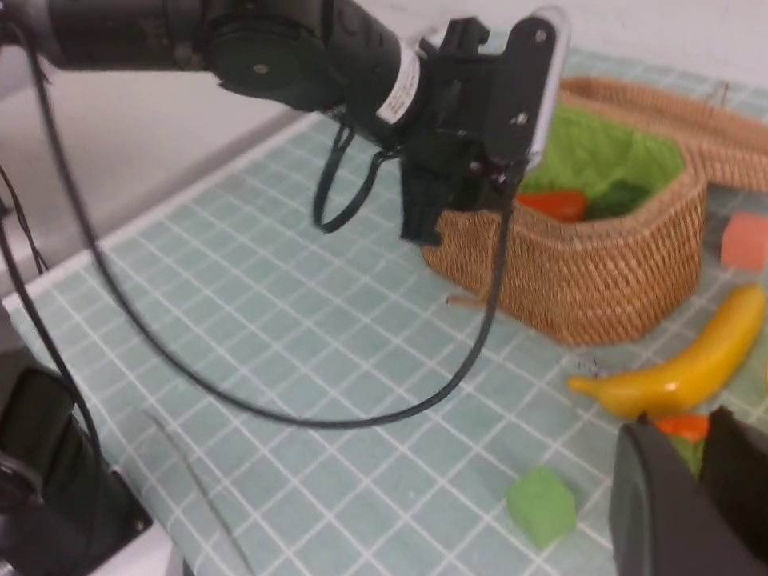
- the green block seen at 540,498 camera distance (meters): 0.504
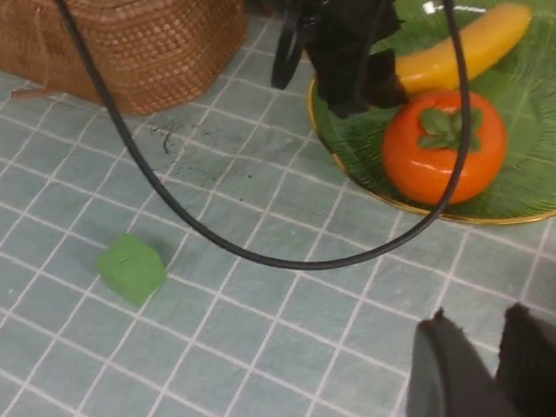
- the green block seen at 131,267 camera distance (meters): 0.517
